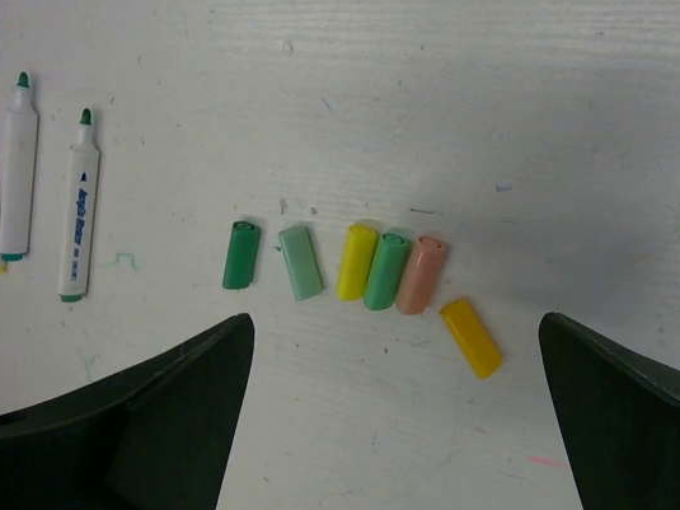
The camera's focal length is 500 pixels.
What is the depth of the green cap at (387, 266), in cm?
20.5
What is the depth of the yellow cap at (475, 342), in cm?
19.8
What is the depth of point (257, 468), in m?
0.28
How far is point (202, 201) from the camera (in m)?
0.23
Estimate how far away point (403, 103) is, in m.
0.19
